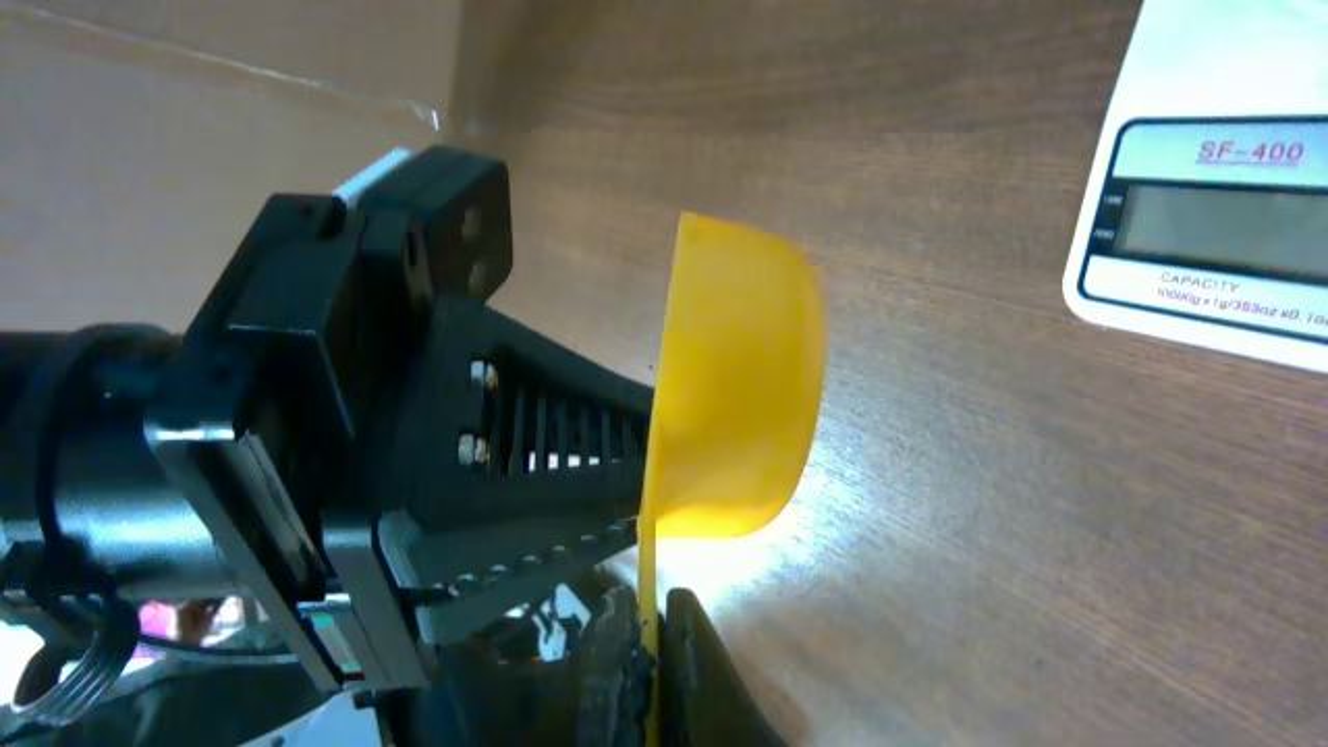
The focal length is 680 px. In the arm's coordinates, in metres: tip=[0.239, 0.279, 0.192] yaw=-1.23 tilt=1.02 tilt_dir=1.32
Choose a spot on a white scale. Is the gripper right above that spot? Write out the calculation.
White scale: pixel (1196, 268)
Spot straight below the gripper: (1166, 508)
Error right in the picture ≈ 0.015 m
Error up in the picture ≈ 0.073 m
Picture right, in the arm's axes = (cos(yaw), sin(yaw)) = (cos(-1.23), sin(-1.23)) = (0.334, -0.942)
Picture up, in the arm's axes = (-sin(yaw), cos(yaw)) = (0.942, 0.334)
Move = error right · picture right + error up · picture up = 0.015 · (0.334, -0.942) + 0.073 · (0.942, 0.334) = (0.074, 0.010) m
Goal = tip + move = (0.239, 0.279) + (0.074, 0.010) = (0.313, 0.289) m
Length of the move = √(0.074² + 0.010²) = 0.075 m
Lined up (within 0.02 m)? 0.075 ≥ 0.02, so no
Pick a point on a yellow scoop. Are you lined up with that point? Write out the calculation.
Yellow scoop: pixel (743, 318)
Spot straight below the gripper: (1166, 508)
Error right in the picture ≈ -0.010 m
Error up in the picture ≈ 0.046 m
Picture right, in the arm's axes = (cos(yaw), sin(yaw)) = (cos(-1.23), sin(-1.23)) = (0.334, -0.942)
Picture up, in the arm's axes = (-sin(yaw), cos(yaw)) = (0.942, 0.334)
Move = error right · picture right + error up · picture up = -0.010 · (0.334, -0.942) + 0.046 · (0.942, 0.334) = (0.040, 0.025) m
Goal = tip + move = (0.239, 0.279) + (0.040, 0.025) = (0.279, 0.304) m
Length of the move = √(0.040² + 0.025²) = 0.047 m
Lined up (within 0.02 m)? 0.047 ≥ 0.02, so no
